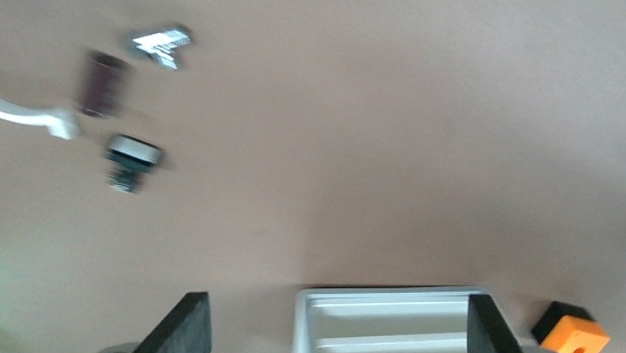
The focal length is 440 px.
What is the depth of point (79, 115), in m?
0.471
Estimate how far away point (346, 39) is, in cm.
47.8
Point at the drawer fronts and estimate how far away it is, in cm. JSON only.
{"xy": [391, 352], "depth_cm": 56.7}
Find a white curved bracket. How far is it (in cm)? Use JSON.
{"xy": [28, 116], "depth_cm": 44.9}
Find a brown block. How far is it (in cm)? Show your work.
Location: (102, 83)
Edge pixels: (92, 115), (110, 56)
Span in the image = √((110 - 92)² + (115 - 56)²) = 62 px
Actual span ≈ 6.5 cm
Depth = focal length · actual span / span in the image = 440 · 6.5 / 62 = 46.1 cm
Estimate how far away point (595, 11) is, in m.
0.504
